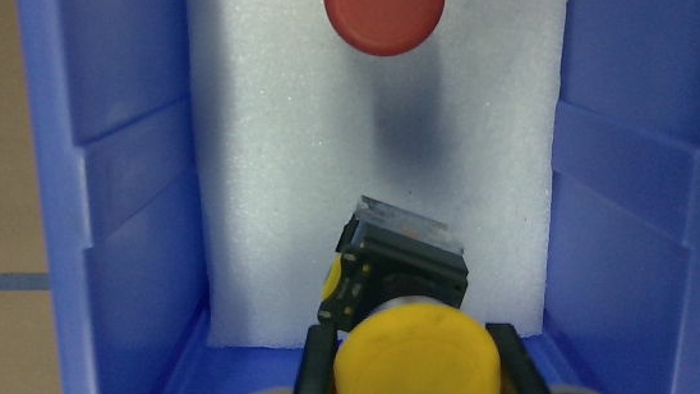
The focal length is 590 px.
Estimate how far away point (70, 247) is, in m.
0.17
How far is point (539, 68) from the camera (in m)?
0.27
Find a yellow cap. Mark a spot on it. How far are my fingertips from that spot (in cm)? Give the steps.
Where the fingertips would meet: at (409, 362), depth ~ 16.0 cm
Yellow cap: at (418, 365), depth ~ 12.8 cm
Forward = object depth - fingertip depth = 12.8 - 16.0 = -3.2 cm
Right of the fingertips ~ -0.1 cm
Down from the fingertips ~ -1.1 cm
Distance = sqrt(forward**2 + right**2 + down**2) = sqrt((-3.2)**2 + (-0.1)**2 + (-1.1)**2) = 3.4 cm
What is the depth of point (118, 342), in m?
0.20
